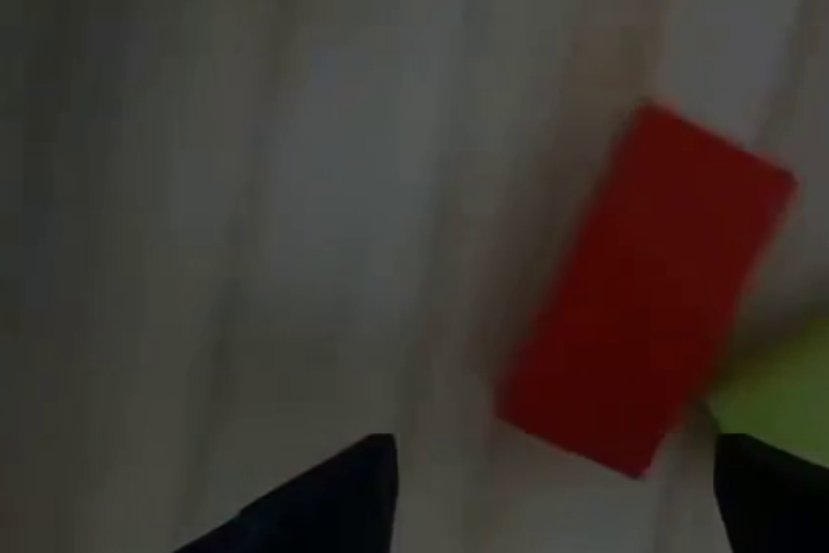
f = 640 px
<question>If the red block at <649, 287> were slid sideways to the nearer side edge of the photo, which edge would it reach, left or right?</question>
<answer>right</answer>
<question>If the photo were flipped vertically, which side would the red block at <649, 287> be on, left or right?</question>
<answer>right</answer>
